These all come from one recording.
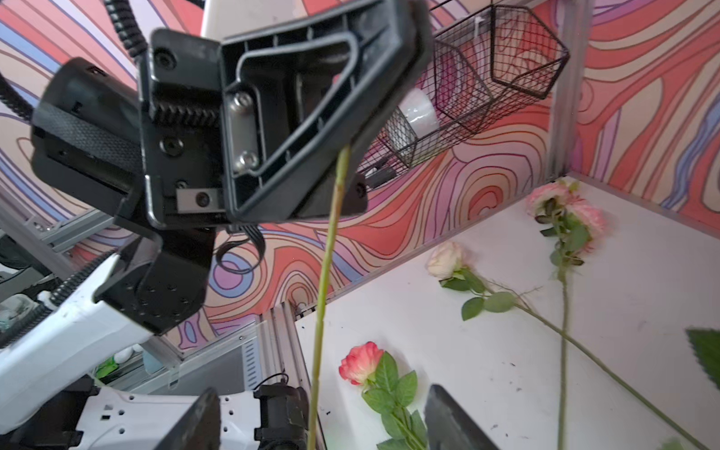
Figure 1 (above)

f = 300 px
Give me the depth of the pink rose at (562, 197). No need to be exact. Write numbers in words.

twenty-six inches

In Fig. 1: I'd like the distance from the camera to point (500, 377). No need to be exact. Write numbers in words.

nineteen inches

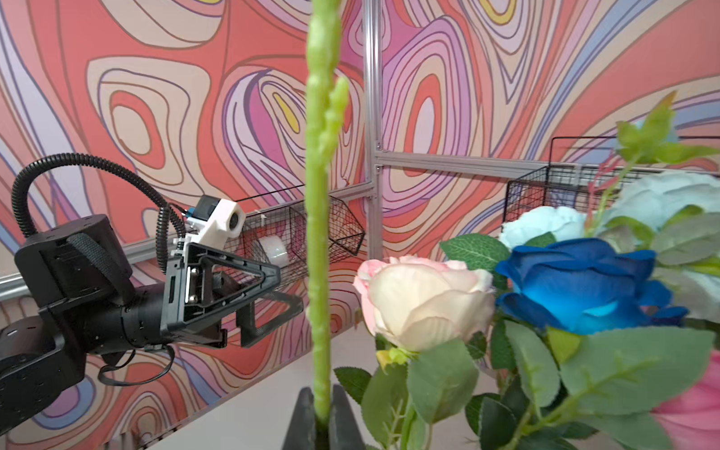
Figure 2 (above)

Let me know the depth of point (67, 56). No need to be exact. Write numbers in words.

sixteen inches

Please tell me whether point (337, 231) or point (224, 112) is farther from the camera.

point (337, 231)

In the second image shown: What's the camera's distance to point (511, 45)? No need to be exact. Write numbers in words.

twenty-five inches

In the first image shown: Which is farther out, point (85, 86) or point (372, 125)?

point (85, 86)

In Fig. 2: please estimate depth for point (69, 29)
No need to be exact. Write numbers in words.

sixteen inches

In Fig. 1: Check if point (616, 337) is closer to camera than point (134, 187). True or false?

false

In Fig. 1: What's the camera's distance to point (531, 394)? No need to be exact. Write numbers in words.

eighteen inches

